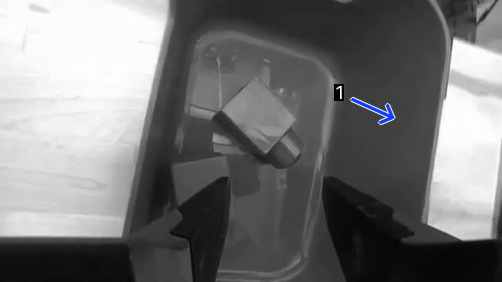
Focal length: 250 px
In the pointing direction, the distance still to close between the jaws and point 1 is 5 cm.
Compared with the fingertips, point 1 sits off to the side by 7 cm to the right.
